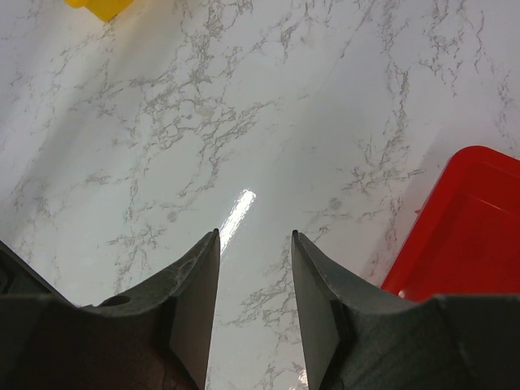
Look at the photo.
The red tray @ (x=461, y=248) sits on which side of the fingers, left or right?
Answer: right
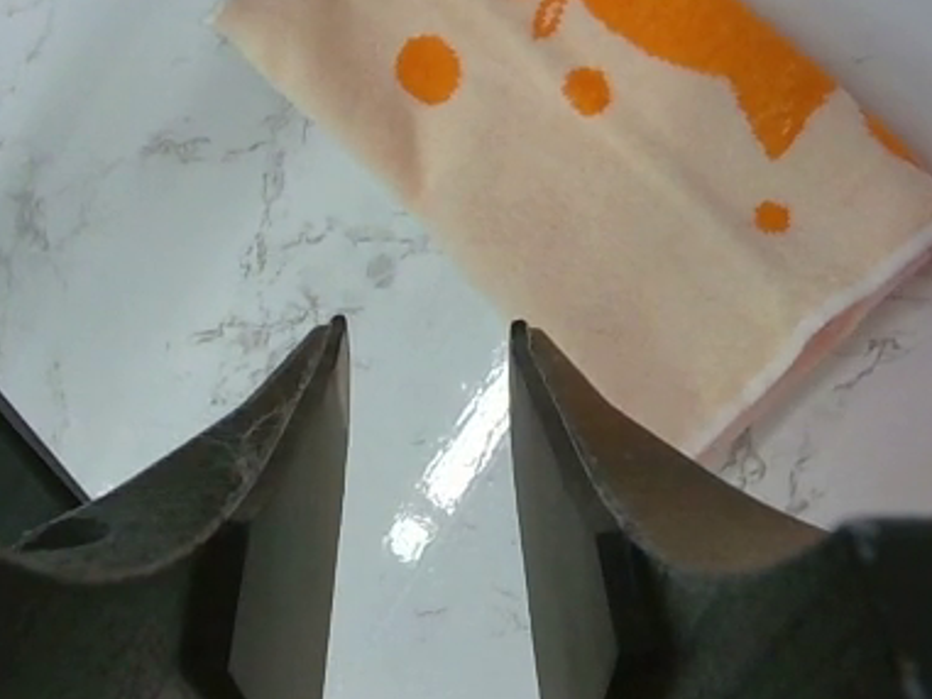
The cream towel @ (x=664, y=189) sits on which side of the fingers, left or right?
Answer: right
